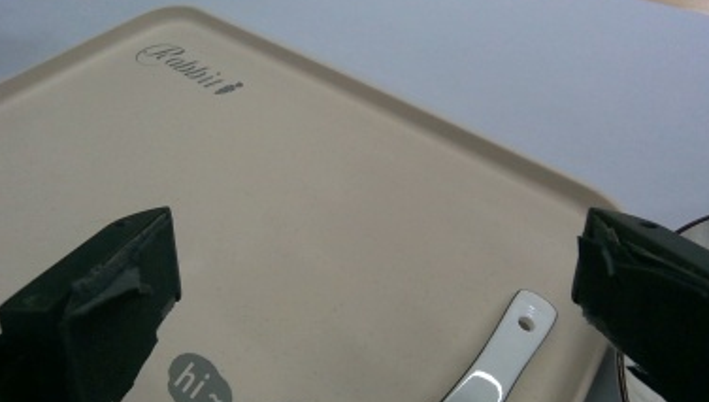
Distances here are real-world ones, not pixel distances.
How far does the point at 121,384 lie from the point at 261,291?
11.8cm

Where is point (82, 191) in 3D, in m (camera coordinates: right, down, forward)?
(-0.154, -0.005, 0.224)

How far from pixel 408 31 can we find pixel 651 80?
0.556 ft

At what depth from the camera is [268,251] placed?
19.8 centimetres

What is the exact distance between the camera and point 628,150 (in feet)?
0.781

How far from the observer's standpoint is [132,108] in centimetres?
26.8

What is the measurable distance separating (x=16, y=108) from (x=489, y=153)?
0.313 m

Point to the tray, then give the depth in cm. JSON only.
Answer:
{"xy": [466, 138], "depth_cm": 23.2}

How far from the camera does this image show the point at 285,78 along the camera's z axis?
281mm

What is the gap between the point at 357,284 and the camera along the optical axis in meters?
0.187

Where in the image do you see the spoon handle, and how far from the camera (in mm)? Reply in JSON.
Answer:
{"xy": [494, 368], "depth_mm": 163}

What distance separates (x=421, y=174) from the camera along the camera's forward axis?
226 millimetres

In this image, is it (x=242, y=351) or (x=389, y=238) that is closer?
(x=242, y=351)

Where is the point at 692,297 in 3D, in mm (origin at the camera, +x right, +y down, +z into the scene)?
(54, 15, 67)

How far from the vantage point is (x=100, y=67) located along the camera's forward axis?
0.980 ft

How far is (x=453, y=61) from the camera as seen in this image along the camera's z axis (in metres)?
0.295

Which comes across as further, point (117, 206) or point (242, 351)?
point (117, 206)

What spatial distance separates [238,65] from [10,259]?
7.18 inches

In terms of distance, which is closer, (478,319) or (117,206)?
(478,319)
